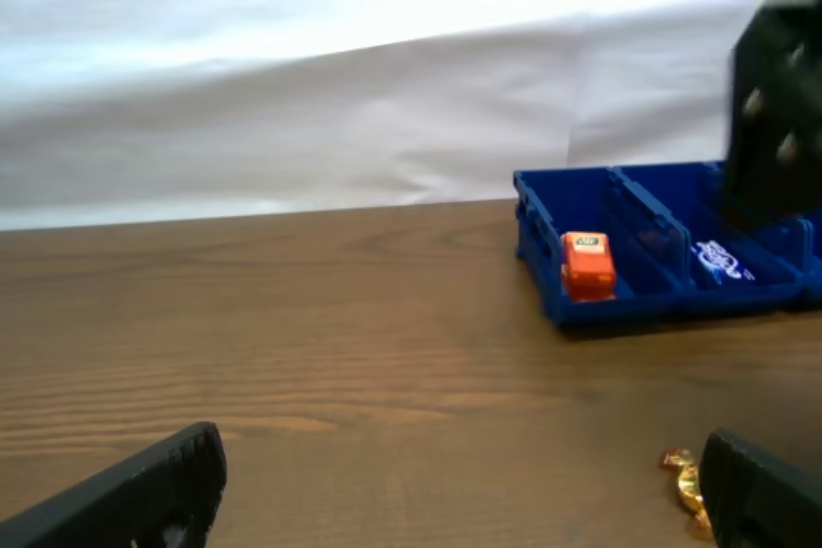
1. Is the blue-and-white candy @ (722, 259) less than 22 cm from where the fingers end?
No
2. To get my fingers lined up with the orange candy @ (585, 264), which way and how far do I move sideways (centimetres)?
Right by 9.0 cm
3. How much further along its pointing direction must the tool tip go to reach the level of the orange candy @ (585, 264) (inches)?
12.0 in
